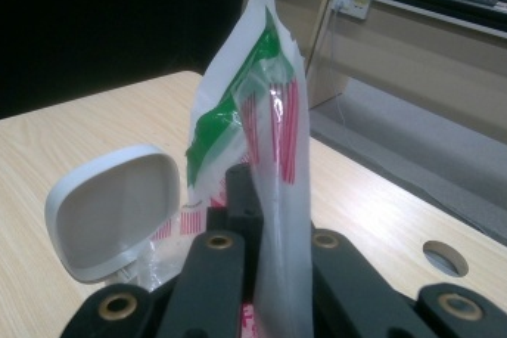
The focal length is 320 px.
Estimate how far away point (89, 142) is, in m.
0.448
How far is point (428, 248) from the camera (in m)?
0.383
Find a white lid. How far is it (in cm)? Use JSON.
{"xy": [112, 199], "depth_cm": 16.8}
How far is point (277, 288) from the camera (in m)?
0.069
